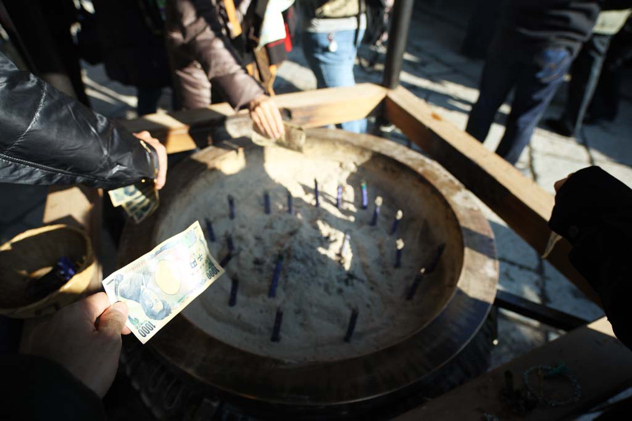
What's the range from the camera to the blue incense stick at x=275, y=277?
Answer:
Approximately 0.886 metres.
